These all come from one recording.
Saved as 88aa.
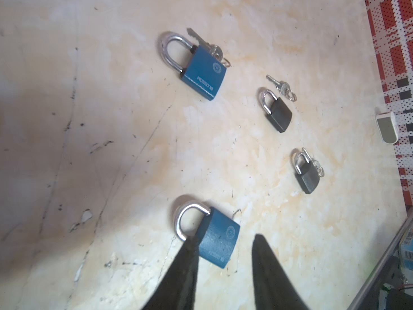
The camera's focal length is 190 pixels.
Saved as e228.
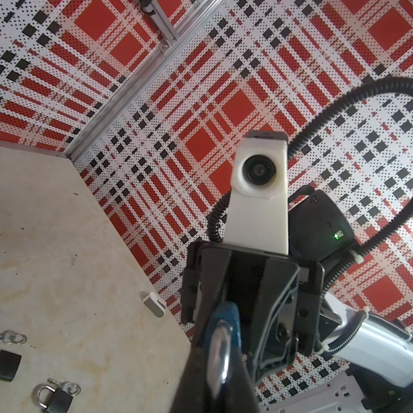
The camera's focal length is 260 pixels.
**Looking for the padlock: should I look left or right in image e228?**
left

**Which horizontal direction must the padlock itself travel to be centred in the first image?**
left

